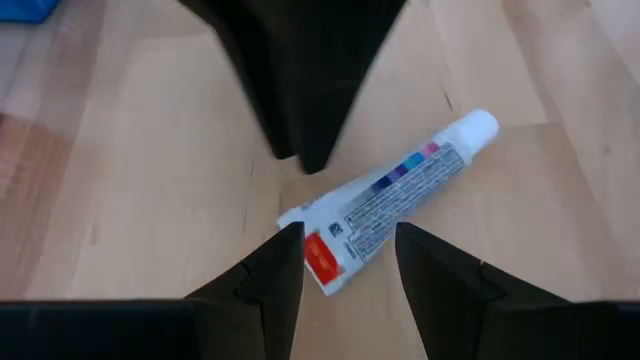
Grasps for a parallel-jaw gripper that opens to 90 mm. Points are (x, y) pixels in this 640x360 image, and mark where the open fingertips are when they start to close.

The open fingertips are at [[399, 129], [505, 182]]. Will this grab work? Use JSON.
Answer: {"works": true}

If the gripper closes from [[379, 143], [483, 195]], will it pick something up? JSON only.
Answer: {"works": true}

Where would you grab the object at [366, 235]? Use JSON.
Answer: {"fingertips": [[359, 148], [486, 188]]}

